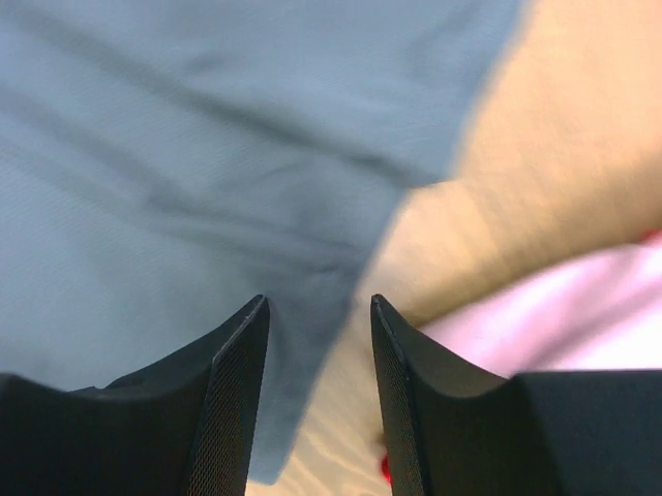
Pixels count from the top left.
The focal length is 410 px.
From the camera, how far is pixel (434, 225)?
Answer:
173 mm
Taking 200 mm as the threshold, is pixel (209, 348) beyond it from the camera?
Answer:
nope
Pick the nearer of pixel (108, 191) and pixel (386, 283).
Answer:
pixel (108, 191)
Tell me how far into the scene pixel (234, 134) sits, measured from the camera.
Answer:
148 mm
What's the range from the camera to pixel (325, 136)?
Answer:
155 mm
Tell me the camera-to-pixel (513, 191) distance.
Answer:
178 mm
